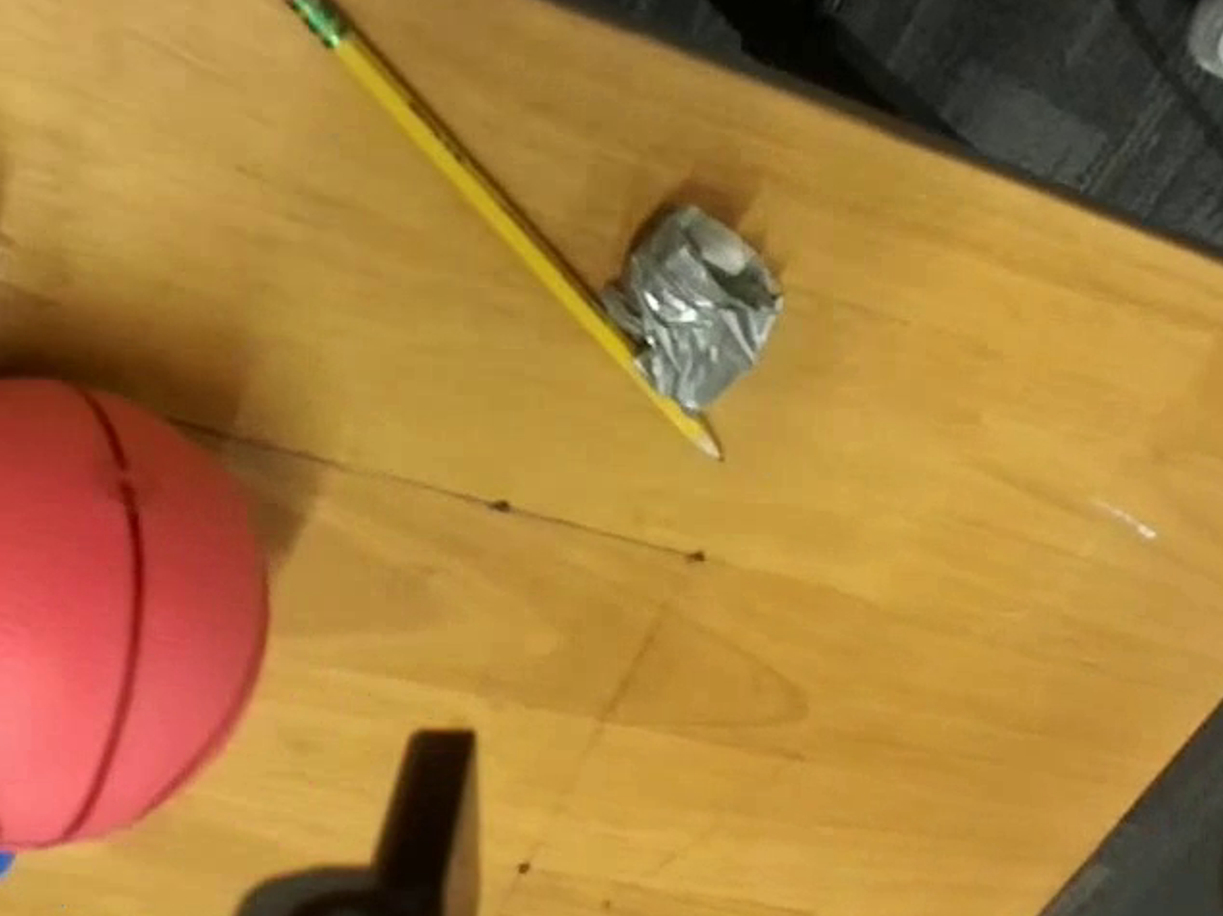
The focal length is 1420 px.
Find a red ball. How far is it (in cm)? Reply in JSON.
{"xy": [16, 587], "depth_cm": 31.9}
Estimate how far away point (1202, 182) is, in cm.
128.4
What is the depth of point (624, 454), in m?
0.433
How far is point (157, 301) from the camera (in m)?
0.381
